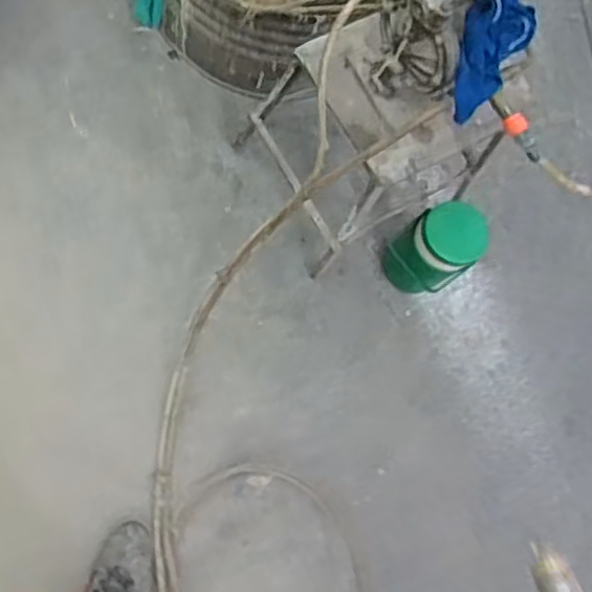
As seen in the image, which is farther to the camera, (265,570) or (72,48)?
(72,48)

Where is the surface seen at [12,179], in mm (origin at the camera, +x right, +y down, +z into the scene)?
(-575, -235, 1329)

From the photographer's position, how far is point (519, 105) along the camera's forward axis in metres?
1.028

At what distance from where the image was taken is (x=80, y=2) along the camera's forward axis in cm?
135.8

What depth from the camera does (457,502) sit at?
1.352 m

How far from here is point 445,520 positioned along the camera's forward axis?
52.74 inches

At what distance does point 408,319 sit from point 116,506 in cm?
65.3

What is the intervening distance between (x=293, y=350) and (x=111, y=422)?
0.371m

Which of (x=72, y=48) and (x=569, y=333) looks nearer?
(x=72, y=48)

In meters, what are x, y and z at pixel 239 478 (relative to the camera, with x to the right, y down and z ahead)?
(-0.108, 0.319, 1.302)

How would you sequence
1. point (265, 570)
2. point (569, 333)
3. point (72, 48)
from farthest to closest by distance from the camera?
1. point (569, 333)
2. point (72, 48)
3. point (265, 570)

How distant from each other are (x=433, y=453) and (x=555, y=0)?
1038 millimetres

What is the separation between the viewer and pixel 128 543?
3.950 feet

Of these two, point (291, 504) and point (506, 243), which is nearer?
point (291, 504)

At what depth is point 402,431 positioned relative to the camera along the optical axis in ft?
4.524

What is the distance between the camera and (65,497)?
50.12 inches

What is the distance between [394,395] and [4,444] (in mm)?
734

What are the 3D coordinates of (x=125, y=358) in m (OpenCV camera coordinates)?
(-0.328, 0.115, 1.321)

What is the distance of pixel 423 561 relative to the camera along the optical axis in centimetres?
130.6

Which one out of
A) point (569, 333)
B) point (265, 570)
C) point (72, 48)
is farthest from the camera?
point (569, 333)

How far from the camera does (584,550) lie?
4.674 feet

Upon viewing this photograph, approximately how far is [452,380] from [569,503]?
29.6 cm

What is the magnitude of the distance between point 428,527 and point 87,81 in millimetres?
1082
